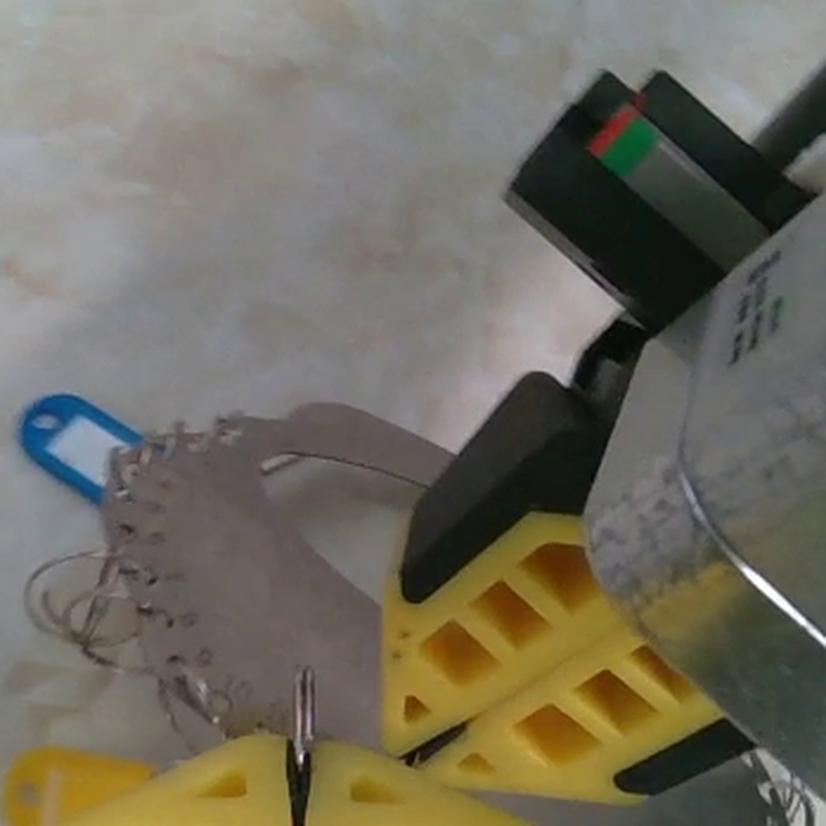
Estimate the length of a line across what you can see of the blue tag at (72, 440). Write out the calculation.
Actual size: about 2.2 cm
Opposite edges: (51, 475), (94, 404)
Apparent size = sqrt((94 - 51)^2 + (475 - 404)^2) = 83 px
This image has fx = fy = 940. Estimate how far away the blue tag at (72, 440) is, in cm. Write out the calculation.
Depth = focal length * actual size / apparent size = 940 * 2.2 / 83 = 24.9 cm
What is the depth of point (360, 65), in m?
0.345
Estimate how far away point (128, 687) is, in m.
0.216
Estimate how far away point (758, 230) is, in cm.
10.7
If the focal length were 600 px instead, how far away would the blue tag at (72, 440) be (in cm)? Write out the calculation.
Depth = focal length * actual size / apparent size = 600 * 2.2 / 83 = 15.9 cm
